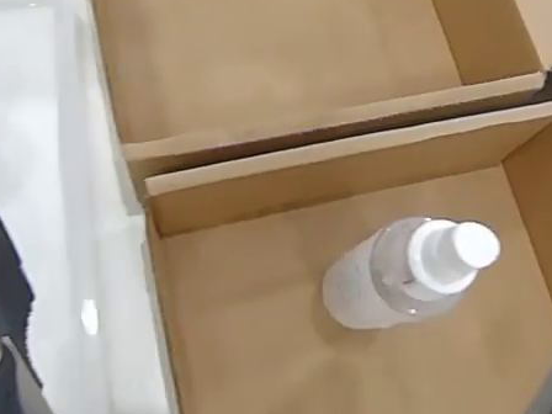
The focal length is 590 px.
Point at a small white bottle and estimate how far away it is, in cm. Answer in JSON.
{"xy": [410, 269], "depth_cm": 20.4}
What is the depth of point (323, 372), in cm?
29.1
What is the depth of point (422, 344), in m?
0.306
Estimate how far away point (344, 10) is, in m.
0.362
